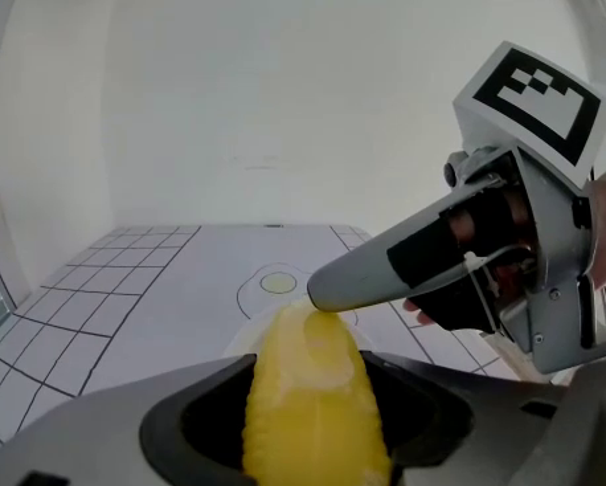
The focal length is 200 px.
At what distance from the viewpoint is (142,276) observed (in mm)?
234

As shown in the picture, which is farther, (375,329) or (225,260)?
(225,260)

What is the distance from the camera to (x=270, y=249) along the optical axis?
340 mm

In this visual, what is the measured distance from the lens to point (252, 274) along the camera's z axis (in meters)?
0.26

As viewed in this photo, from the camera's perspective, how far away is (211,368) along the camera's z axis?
7.8 cm

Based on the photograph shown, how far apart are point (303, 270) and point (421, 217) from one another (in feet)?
0.73

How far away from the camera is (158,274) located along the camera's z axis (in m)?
0.24

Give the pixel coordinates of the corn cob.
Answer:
(316, 453)

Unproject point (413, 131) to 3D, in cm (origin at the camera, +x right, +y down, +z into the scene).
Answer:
(26.4, -27.4, 42.0)

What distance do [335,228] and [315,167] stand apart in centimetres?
14.5

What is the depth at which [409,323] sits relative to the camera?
19.6 centimetres

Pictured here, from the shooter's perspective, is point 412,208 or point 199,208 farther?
point 412,208

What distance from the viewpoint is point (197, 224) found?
429 mm

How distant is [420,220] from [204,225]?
1.464ft

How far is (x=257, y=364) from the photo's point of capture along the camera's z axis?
91mm

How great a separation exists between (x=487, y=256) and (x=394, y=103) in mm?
485

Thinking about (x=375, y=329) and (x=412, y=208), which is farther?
(x=412, y=208)

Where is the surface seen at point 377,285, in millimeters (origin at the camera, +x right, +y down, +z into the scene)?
(29, 16, 74)
